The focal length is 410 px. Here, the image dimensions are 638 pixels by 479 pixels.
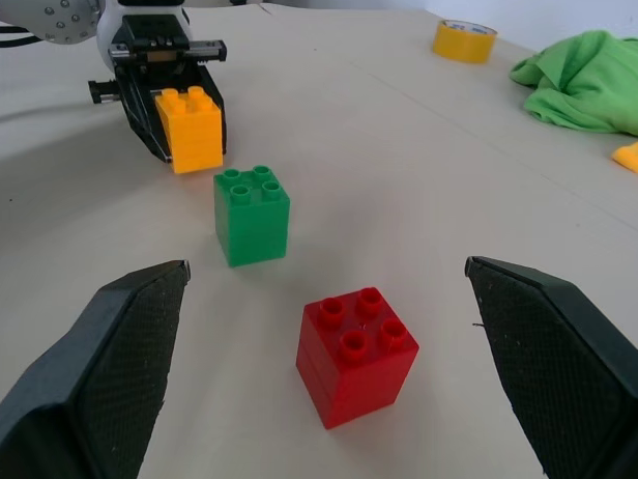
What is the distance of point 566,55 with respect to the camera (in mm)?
459

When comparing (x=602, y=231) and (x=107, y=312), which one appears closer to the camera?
(x=107, y=312)

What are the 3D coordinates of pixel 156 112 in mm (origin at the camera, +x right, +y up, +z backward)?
(-105, 82, -260)

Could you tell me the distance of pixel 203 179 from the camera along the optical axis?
270 millimetres

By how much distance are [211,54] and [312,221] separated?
0.477 ft

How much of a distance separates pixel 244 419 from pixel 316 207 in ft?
0.473

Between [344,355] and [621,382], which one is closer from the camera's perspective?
[621,382]

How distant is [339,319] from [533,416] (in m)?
0.079

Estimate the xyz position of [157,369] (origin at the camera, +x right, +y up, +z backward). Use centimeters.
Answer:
(-3.2, -2.6, -8.0)

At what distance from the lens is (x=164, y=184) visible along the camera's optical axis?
0.261m

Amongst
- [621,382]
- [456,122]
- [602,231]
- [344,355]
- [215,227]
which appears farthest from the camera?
[456,122]

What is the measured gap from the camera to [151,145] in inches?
10.22

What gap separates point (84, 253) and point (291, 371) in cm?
12.5

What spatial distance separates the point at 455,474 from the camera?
0.475 feet

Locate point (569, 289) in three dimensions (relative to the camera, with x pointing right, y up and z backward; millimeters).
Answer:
(46, -9, -75)

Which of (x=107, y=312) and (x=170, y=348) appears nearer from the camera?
(x=107, y=312)

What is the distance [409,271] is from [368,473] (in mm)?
112

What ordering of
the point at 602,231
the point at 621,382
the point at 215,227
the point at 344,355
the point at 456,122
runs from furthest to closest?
the point at 456,122, the point at 602,231, the point at 215,227, the point at 344,355, the point at 621,382

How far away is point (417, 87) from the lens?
0.479 m

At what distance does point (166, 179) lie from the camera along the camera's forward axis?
0.869 ft

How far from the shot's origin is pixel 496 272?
0.090 meters

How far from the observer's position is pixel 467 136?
38.7 centimetres

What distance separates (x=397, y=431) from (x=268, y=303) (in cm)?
8.1
